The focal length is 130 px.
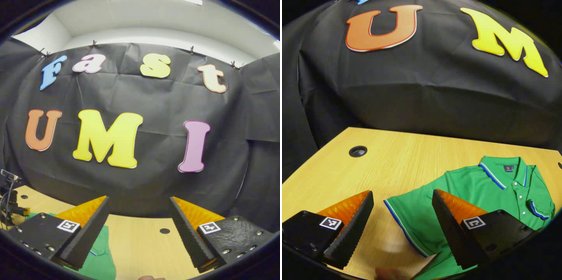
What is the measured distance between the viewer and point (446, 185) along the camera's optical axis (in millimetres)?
229

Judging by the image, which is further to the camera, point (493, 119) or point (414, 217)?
point (493, 119)

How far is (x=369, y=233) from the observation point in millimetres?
129

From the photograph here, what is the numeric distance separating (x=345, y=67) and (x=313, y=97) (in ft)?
0.718

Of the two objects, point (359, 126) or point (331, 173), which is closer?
point (331, 173)

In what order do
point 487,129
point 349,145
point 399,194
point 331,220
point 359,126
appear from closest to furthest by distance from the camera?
point 331,220, point 399,194, point 349,145, point 487,129, point 359,126

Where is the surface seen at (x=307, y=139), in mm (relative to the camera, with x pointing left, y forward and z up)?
(517, 389, 5)

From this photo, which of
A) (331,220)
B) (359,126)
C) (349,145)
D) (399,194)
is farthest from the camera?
(359,126)

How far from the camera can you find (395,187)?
8.97 inches

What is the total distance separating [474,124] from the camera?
397mm

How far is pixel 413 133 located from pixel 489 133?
28.4 cm

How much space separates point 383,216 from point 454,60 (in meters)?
0.472

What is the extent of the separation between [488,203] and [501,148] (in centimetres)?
28.3

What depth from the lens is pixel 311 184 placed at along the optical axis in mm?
182

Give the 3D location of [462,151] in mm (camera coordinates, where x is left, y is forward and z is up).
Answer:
(-123, 363, -40)

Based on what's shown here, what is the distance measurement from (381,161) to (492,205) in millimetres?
278

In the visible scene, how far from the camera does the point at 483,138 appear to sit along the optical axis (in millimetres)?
421

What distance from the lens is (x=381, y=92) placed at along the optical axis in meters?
0.374

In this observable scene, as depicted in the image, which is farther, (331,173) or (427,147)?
(427,147)

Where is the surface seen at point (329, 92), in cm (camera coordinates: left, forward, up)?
(37.0, 37.2, 23.0)

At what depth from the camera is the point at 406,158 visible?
0.318 meters

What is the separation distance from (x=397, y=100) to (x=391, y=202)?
0.341 metres

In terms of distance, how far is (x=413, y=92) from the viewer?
1.193 feet
